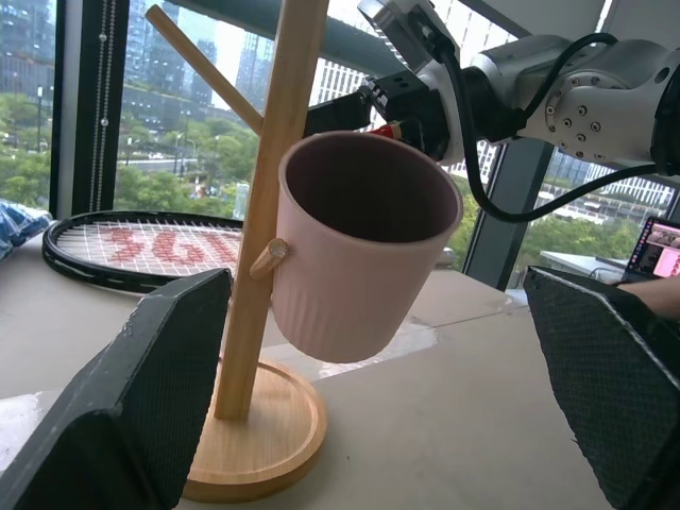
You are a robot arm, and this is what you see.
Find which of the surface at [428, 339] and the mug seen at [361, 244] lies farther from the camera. surface at [428, 339]
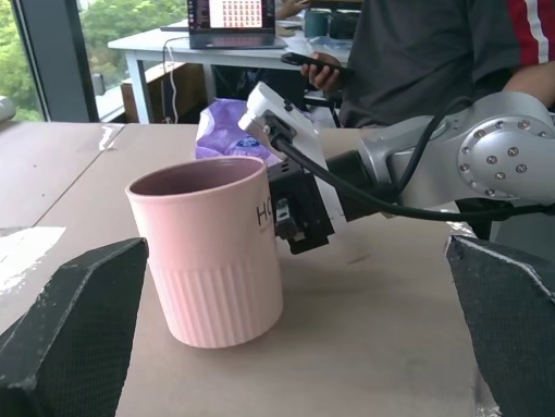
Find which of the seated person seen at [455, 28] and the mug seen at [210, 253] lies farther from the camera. seated person
